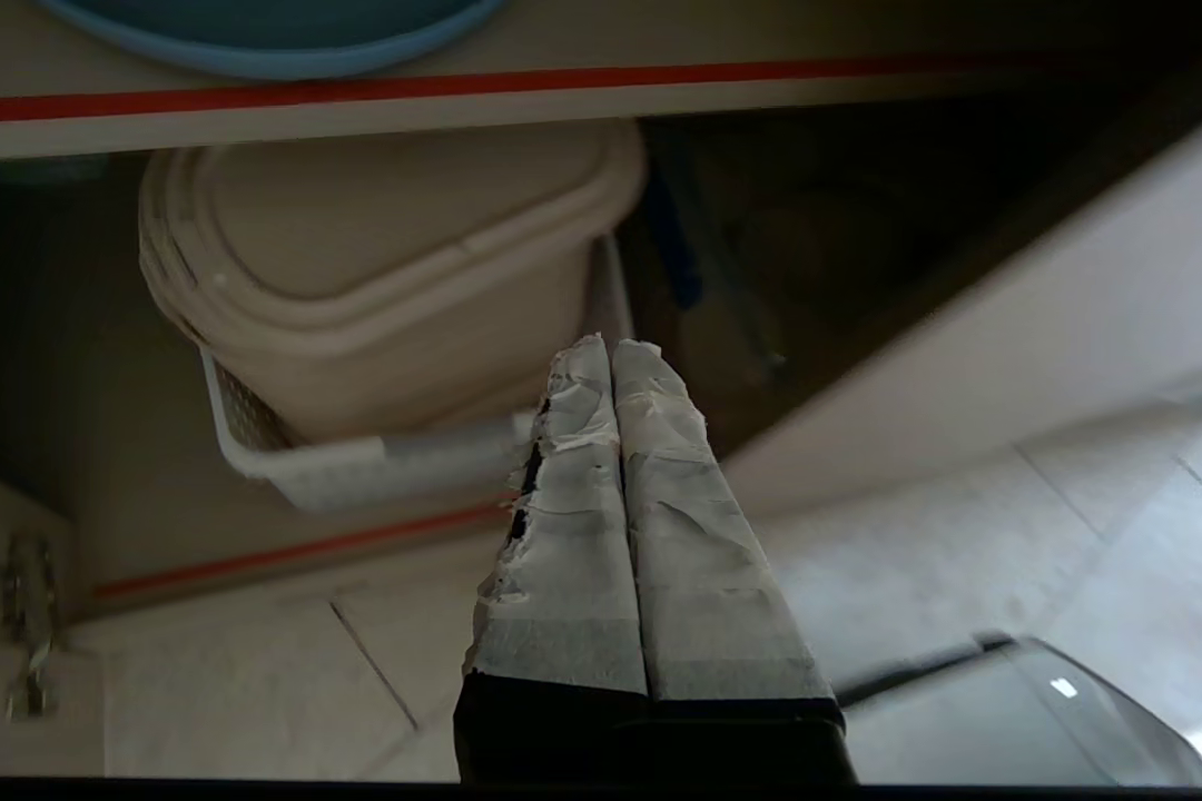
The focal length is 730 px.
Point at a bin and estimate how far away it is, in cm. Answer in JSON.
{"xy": [370, 278], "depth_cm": 33.2}
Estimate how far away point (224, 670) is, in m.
0.605
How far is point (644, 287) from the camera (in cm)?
56.1
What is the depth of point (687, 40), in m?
0.291
